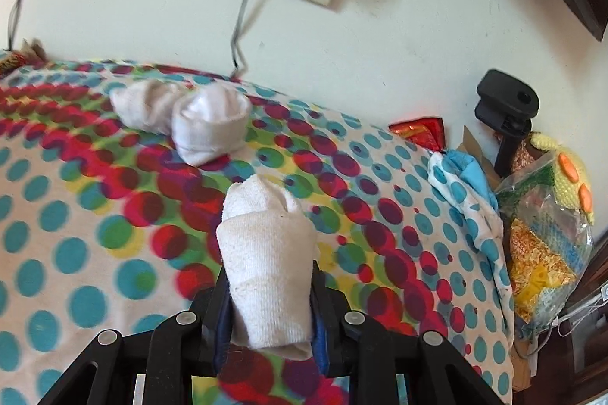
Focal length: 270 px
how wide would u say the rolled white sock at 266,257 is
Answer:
3.2cm.
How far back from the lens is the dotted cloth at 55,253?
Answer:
12.0cm.
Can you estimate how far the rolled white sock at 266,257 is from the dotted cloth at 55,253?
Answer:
13.3cm.
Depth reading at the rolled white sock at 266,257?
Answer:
8.8cm.
